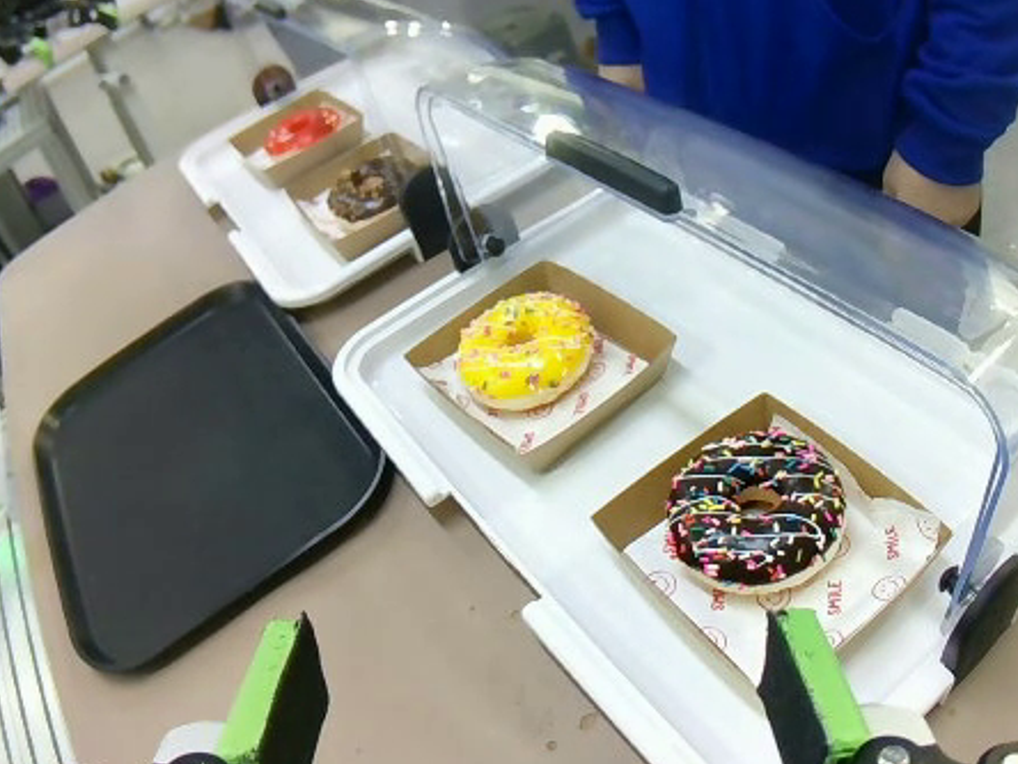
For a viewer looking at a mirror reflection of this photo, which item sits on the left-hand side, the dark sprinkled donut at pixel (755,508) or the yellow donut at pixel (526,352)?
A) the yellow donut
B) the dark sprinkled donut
B

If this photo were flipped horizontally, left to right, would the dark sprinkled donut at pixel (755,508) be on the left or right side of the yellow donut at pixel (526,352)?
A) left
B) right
A

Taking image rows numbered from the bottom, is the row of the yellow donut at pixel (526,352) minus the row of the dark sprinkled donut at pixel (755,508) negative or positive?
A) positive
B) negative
A

